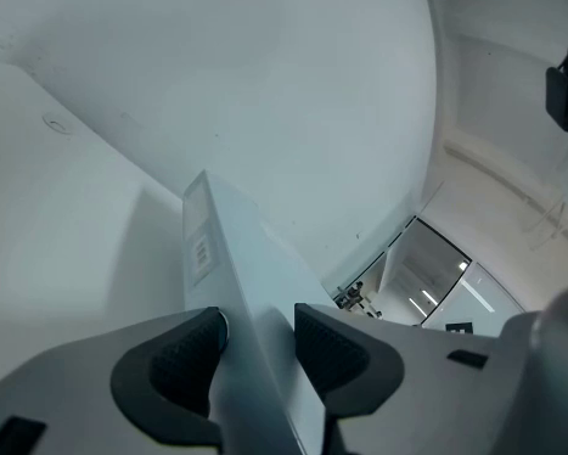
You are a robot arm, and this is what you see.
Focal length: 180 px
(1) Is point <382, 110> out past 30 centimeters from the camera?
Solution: yes
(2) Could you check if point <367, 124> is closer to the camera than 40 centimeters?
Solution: no
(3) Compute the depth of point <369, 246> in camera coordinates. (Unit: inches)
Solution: 59.6 inches
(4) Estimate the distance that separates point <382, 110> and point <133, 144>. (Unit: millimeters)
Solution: 928 millimeters
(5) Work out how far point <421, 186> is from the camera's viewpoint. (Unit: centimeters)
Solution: 139.1 centimeters
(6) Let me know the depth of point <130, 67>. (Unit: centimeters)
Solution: 22.6 centimeters
